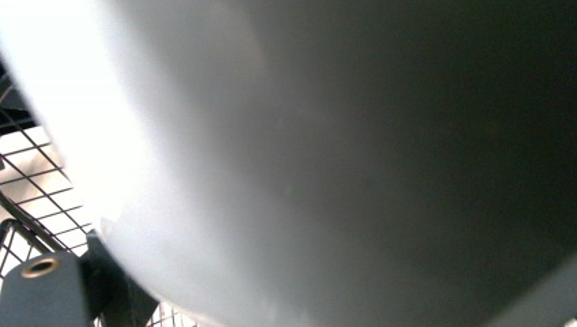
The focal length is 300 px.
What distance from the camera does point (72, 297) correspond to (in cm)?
5.8

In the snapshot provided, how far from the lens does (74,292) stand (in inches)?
2.33

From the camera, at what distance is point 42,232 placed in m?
0.147

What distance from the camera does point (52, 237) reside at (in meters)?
0.153
